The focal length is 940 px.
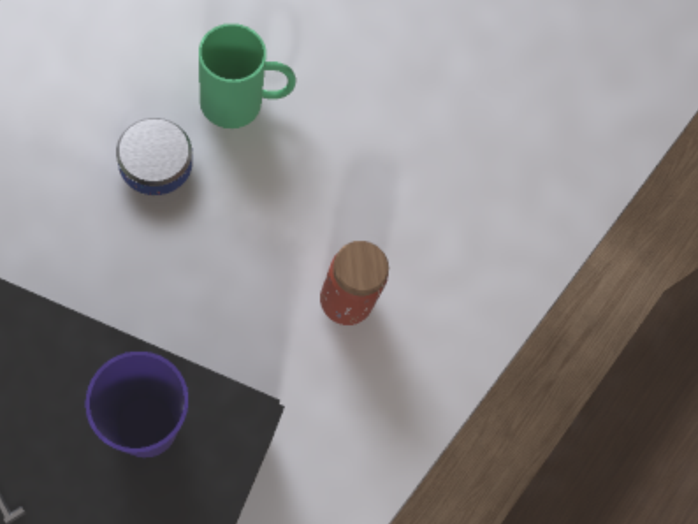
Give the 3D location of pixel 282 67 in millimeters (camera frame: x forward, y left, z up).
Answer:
(1029, 74, 214)

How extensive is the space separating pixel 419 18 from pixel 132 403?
640 mm

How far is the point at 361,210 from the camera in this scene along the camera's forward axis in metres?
1.084

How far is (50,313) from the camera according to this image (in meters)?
0.813

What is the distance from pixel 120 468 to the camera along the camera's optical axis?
2.552 ft

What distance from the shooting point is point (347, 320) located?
39.86 inches

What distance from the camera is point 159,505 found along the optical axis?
30.41 inches

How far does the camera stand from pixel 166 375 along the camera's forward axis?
2.385 feet

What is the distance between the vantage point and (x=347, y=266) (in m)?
0.932

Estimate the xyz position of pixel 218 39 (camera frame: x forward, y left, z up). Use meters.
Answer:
(1.038, 0.146, 0.249)

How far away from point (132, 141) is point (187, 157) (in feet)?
0.209

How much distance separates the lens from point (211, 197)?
3.489 ft

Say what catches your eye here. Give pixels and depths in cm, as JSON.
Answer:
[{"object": "can", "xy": [153, 157], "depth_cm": 103.2}, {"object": "cup", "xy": [138, 403], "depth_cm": 79.4}, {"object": "jar", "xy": [354, 282], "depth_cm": 92.8}]
